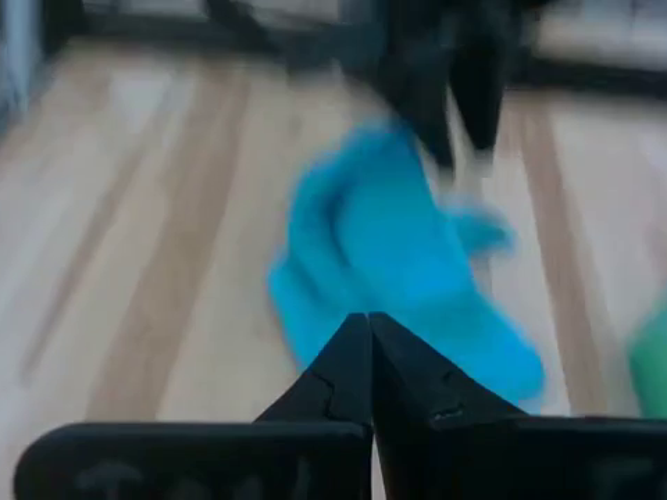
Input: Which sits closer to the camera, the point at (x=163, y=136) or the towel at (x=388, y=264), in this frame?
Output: towel at (x=388, y=264)
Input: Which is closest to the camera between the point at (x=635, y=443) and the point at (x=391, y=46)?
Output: point at (x=635, y=443)
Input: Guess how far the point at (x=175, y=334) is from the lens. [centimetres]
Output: 31.1
